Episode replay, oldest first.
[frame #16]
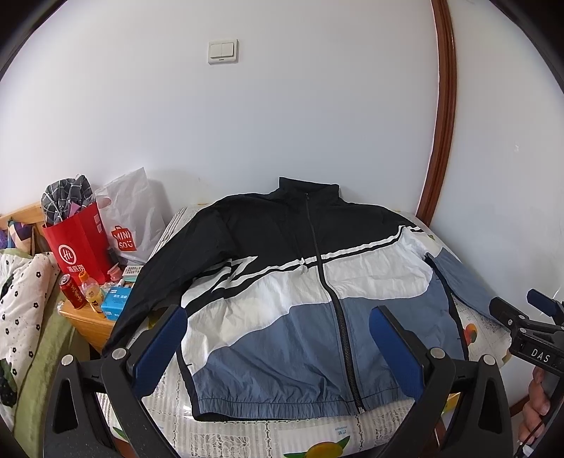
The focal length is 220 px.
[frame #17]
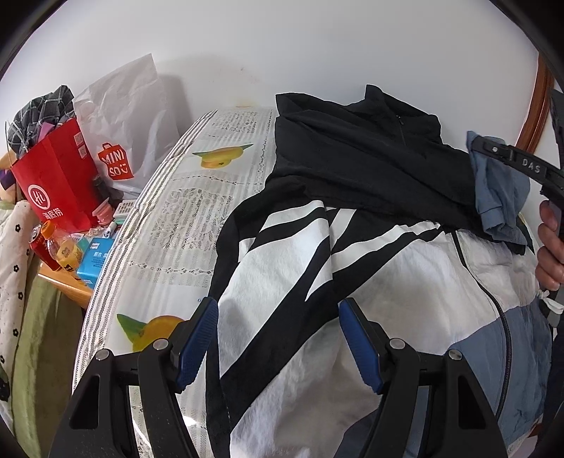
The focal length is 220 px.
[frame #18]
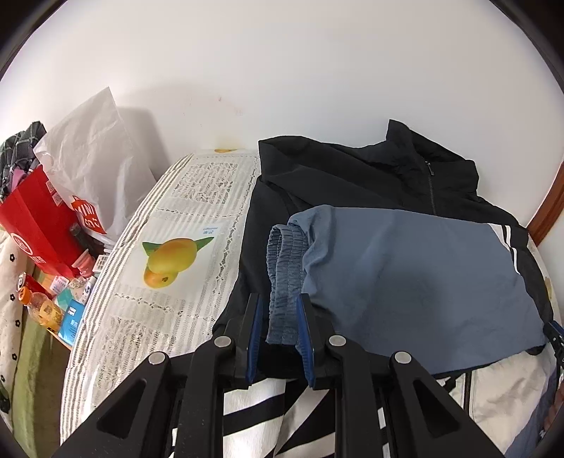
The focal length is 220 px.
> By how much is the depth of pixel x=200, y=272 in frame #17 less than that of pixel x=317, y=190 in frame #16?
54.1 centimetres
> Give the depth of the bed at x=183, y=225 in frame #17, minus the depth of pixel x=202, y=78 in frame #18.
-4.8 centimetres
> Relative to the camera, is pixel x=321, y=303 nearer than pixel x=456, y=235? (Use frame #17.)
yes
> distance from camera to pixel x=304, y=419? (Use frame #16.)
21.0 centimetres
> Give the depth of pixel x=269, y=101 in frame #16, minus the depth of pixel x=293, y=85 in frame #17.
18.4 centimetres
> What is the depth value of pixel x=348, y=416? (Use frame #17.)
10.0 centimetres
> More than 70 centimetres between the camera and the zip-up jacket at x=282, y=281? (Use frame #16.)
no
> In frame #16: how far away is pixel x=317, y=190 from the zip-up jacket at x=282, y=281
42.5 centimetres
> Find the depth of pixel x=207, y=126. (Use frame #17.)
32.3 centimetres
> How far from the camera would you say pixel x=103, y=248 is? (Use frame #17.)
29.3 centimetres
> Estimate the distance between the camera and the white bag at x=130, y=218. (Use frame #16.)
55.9 centimetres
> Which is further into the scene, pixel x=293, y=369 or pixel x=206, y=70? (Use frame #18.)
pixel x=206, y=70
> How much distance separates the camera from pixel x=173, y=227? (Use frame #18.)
21.8 centimetres
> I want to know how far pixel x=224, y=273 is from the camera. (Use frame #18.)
18.4 centimetres
